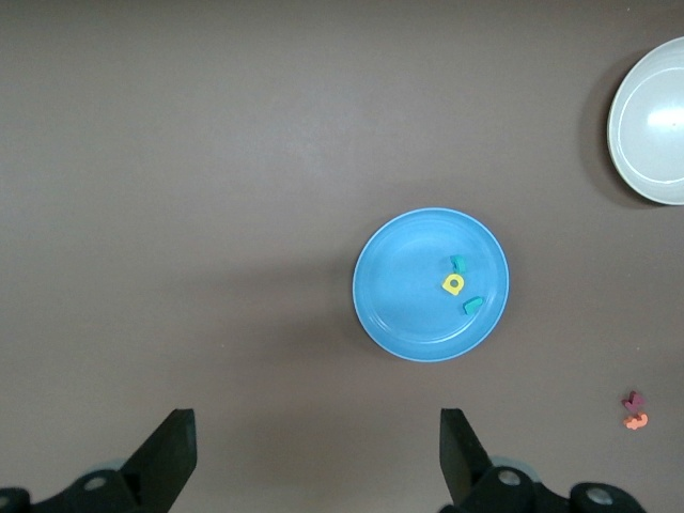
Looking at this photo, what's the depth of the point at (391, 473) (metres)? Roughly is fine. Approximately 0.58m
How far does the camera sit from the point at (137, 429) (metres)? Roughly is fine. Approximately 0.55m
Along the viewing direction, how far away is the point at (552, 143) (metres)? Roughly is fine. Approximately 0.52m
